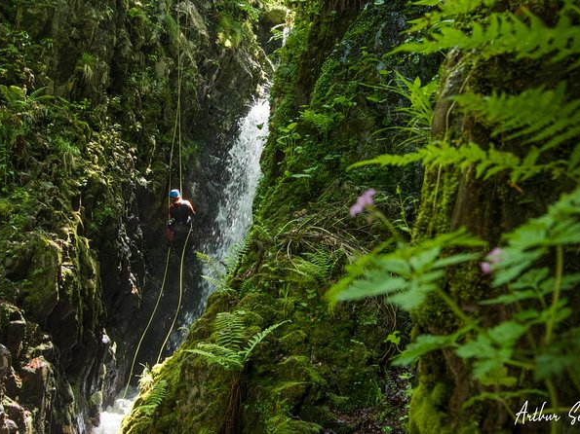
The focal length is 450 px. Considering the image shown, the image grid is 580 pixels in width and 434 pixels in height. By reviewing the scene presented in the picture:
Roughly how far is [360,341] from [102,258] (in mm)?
7269

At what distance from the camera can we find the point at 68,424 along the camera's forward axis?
730 centimetres

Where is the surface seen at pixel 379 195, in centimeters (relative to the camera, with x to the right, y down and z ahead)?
(82, -20, 410)

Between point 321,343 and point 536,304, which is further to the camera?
point 321,343

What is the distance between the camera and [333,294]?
1.00 metres

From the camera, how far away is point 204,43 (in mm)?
13541

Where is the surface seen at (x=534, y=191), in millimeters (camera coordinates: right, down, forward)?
(746, -79, 1361)

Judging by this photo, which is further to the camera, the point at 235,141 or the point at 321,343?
the point at 235,141

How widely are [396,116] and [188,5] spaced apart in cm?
1074

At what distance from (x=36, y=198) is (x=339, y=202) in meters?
5.22

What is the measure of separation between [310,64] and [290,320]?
4.21m

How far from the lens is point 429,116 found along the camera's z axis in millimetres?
2884

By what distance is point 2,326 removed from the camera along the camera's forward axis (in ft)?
19.5

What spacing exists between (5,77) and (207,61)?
22.7 feet

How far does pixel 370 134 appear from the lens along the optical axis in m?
4.69

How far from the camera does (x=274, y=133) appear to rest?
6613 mm

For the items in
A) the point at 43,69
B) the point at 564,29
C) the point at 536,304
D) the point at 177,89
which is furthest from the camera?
the point at 177,89

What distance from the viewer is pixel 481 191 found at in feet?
4.81

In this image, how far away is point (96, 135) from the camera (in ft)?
30.4

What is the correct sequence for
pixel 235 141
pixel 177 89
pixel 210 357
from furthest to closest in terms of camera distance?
pixel 235 141
pixel 177 89
pixel 210 357

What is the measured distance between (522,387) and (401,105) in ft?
12.9

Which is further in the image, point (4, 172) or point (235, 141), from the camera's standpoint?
point (235, 141)

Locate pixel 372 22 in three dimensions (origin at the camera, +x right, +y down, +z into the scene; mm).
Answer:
(1005, -2357, 5458)
